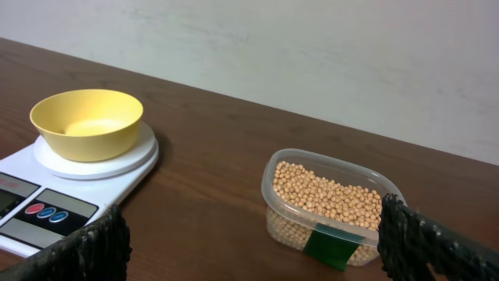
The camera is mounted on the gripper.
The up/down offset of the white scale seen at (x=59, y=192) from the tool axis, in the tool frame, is 9.3 cm down.
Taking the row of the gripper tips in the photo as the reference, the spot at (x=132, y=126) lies above it.
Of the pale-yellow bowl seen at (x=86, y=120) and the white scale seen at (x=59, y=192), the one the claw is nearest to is the white scale.
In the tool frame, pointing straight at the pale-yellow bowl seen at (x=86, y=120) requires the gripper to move down.
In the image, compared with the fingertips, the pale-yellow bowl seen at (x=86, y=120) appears higher.
